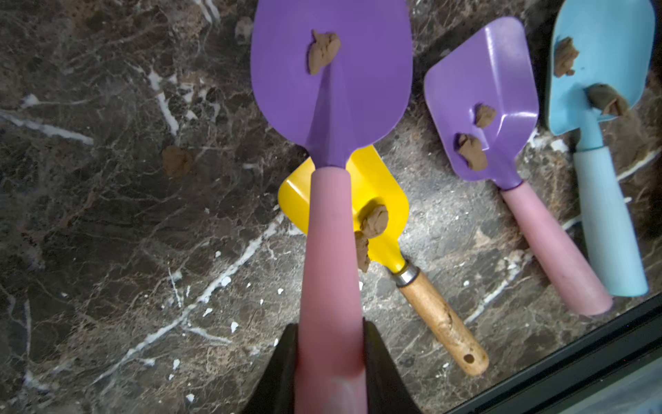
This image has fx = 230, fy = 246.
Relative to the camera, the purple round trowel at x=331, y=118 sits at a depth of 10.5 cm.
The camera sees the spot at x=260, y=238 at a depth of 17.2 cm.
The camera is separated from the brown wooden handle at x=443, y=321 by 16.3 cm.
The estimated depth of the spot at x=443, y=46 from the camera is 16.1 cm.
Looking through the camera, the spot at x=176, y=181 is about 16.3 cm away.
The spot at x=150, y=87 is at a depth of 15.2 cm.
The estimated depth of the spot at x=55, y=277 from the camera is 16.7 cm.
